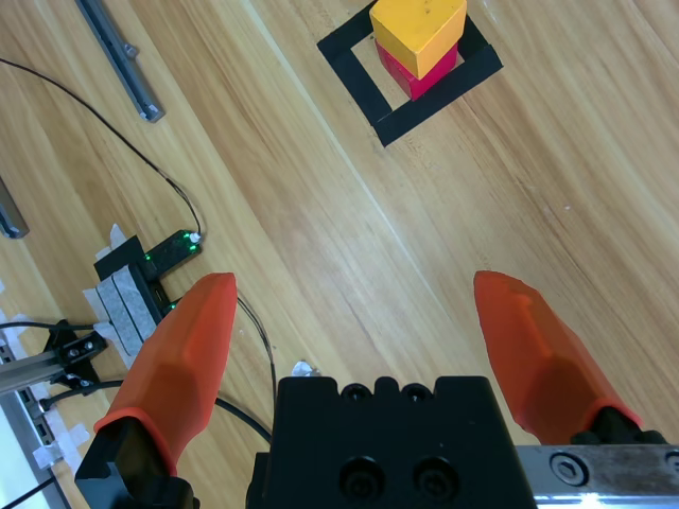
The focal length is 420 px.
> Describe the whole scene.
A gripper with two orange fingers is open above a wood-grain surface. Near the top, a yellow block sits on a red one within a black square outline. Cables, metal bars and a small black device with green lights are on the left.
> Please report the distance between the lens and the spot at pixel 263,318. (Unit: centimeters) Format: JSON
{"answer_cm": 35.3}
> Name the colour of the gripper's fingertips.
The gripper's fingertips are orange.
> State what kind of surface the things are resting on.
They are resting on a surface with a light wood grain.
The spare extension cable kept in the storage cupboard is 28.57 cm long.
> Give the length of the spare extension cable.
28.57 cm
